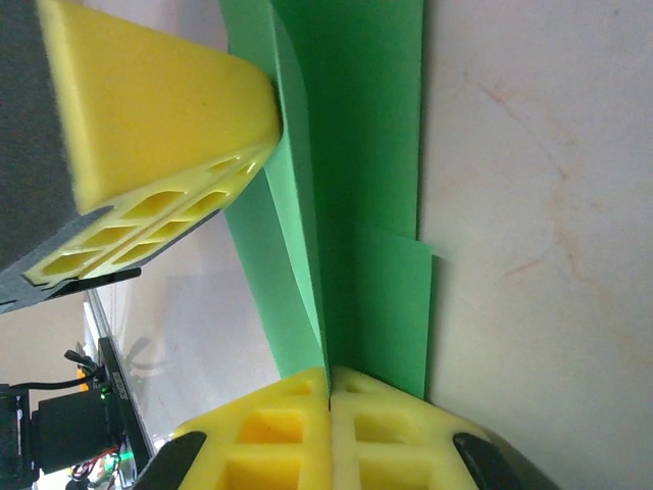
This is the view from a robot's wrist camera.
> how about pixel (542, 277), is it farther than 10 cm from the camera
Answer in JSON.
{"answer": false}
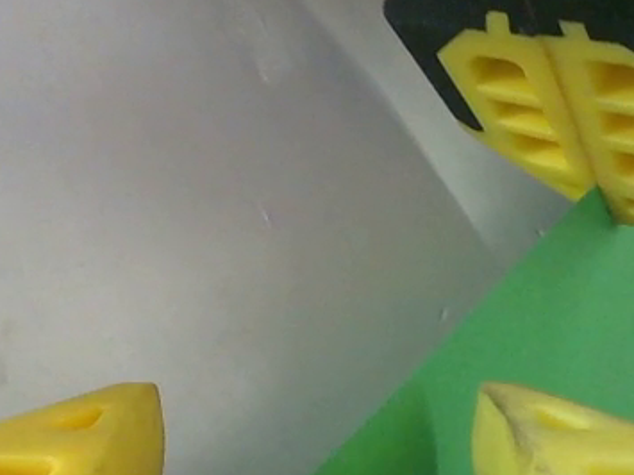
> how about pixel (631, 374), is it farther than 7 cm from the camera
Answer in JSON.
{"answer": true}
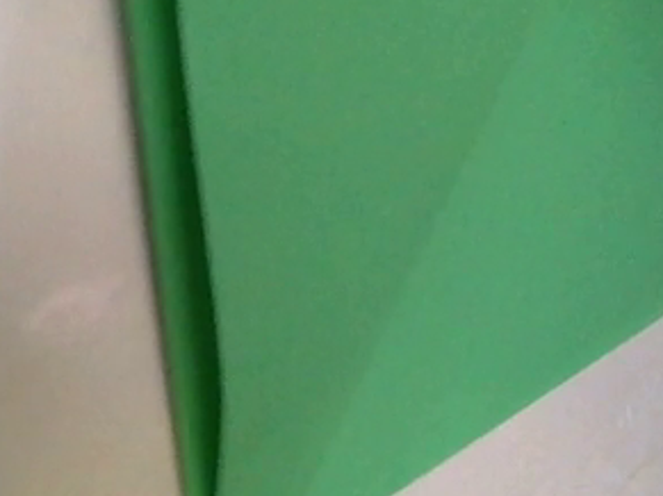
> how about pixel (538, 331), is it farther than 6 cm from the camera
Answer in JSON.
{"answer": true}
